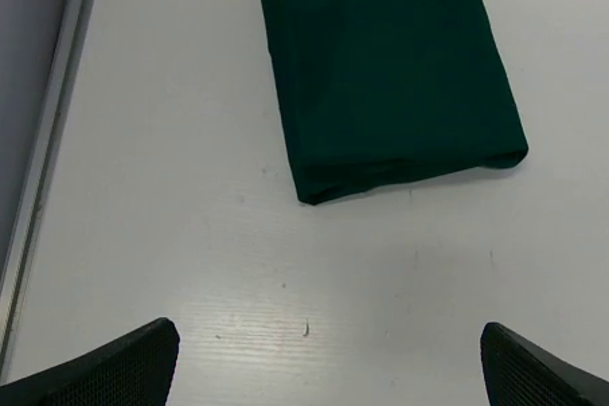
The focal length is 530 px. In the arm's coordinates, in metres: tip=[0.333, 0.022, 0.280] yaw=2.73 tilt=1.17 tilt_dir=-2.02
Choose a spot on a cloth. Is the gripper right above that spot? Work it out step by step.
Cloth: at (393, 86)
Where the gripper would land: (309, 390)
Gap right in the image ≈ 0.056 m
Gap up in the image ≈ 0.234 m
Image right, in the arm's axes = (cos(yaw), sin(yaw)) = (cos(2.73), sin(2.73)) = (-0.916, 0.400)
Image up, in the arm's axes = (-sin(yaw), cos(yaw)) = (-0.400, -0.916)
Move = gap right × image right + gap up × image up = 0.056 × (-0.916, 0.400) + 0.234 × (-0.400, -0.916) = (-0.145, -0.192) m
Goal = tip + move = (0.333, 0.022) + (-0.145, -0.192) = (0.188, -0.170) m
Length of the move = √((-0.145)² + (-0.192)²) = 0.241 m
Lined up (within 0.02 m)? 0.241 ≥ 0.02, so no
